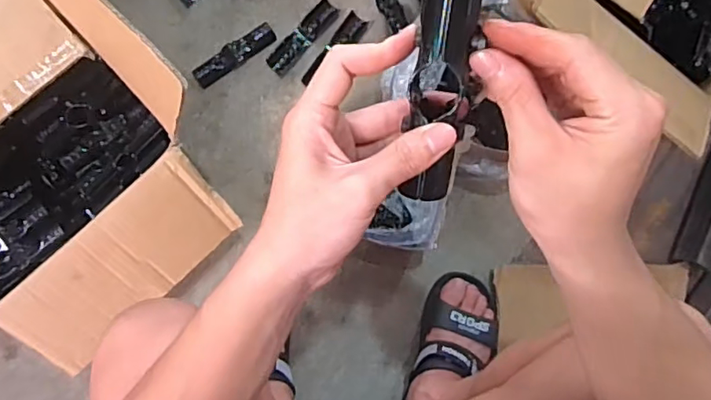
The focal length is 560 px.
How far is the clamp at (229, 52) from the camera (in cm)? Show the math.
Edge pixels: (195, 80), (272, 29)
Physical size ≈ 13.5 cm
Size in the image = √((272 - 195)² + (80 - 29)²) = 92 px
Distance from the camera = focal length × physical size / size in the image = 560 × 13.5 / 92 = 82.2 cm
